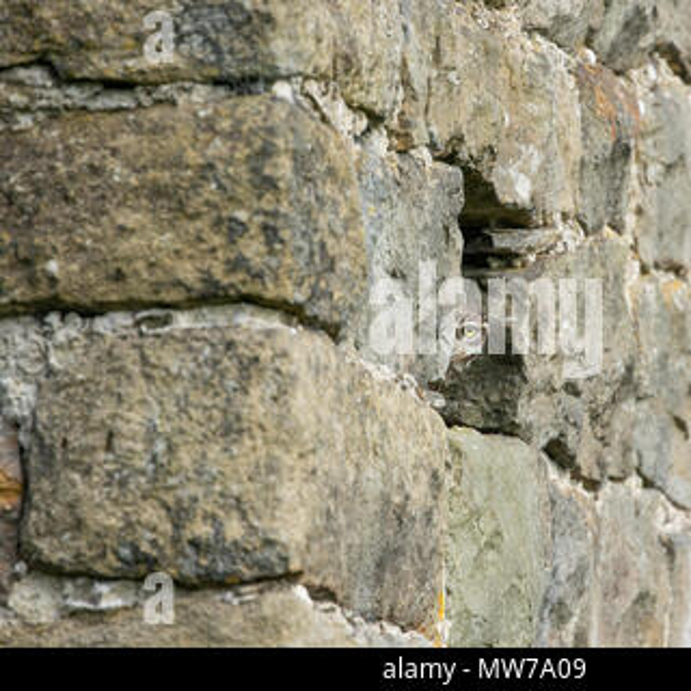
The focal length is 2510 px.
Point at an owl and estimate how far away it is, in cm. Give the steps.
Pixel: (463, 337)
Edge pixels: (454, 368), (469, 309)
Span in pixels = √((469 - 454)² + (368 - 309)²) = 61 px
Physical span ≈ 6.2 cm
Depth = focal length × physical span / span in pixels = 2510 × 6.2 / 61 = 255.1 cm
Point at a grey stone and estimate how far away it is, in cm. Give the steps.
Pixel: (234, 461)
Edge pixels: (39, 422), (437, 508)
Span in pixels = √((437 - 39)² + (508 - 422)²) = 407 px
Physical span ≈ 33.3 cm
Depth = focal length × physical span / span in pixels = 2510 × 33.3 / 407 = 205.4 cm
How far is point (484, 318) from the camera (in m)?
2.634
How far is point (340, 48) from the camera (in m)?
2.166
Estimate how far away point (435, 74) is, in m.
2.420
